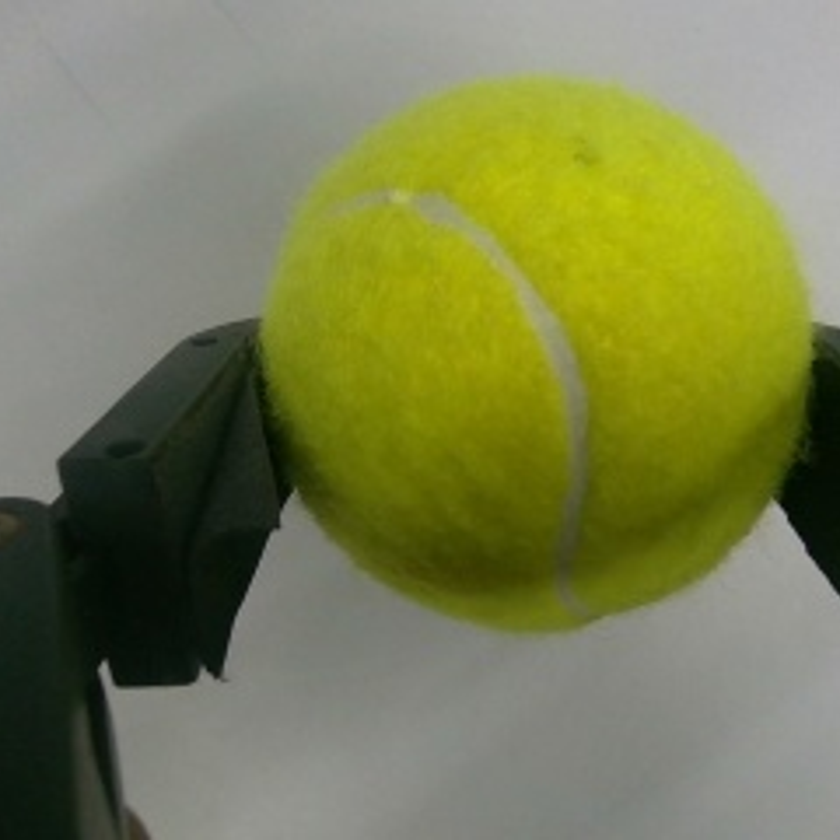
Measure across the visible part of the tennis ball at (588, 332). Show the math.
Actual span ≈ 6.7 cm
Edges: (278, 436), (793, 265)
Span in pixels = √((793 - 278)² + (436 - 265)²) = 543 px
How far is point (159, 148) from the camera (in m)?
0.145
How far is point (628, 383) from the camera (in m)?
0.079
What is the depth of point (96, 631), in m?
0.076
